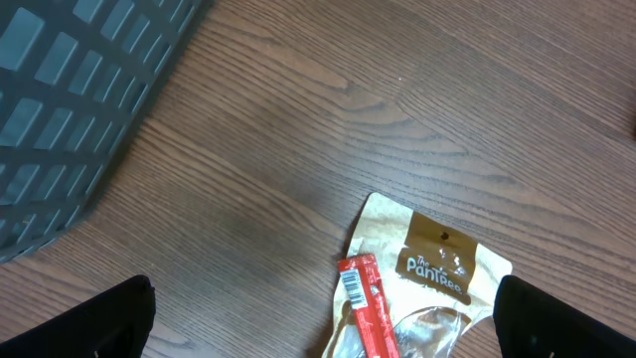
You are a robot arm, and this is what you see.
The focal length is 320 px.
fingertips—the packet located at (442, 272) distance (m)?
0.225m
Lateral shift needed to align the end effector with the grey basket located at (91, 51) (m)?
Left by 0.123m
camera view, up or down, to get the fingers pointed at the grey basket
Up
Would moving the gripper 0.05m in its pointing direction leave it still before the grey basket? Answer yes or no.
Yes
